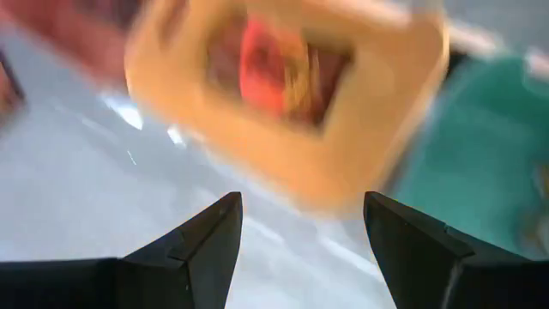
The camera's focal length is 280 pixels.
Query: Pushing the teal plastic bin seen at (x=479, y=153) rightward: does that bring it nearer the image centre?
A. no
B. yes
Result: A.
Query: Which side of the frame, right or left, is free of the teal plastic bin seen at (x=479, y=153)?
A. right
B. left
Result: B.
